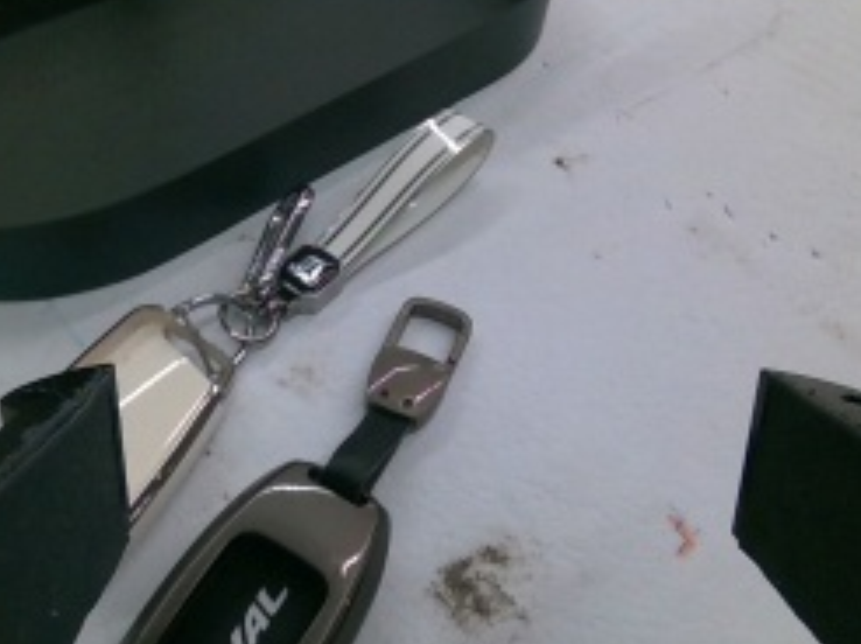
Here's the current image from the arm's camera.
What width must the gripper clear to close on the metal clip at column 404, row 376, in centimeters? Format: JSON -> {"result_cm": 1.9}
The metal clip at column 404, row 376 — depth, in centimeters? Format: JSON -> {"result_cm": 20.3}
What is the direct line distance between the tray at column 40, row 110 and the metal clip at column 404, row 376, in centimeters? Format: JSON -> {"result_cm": 16.7}
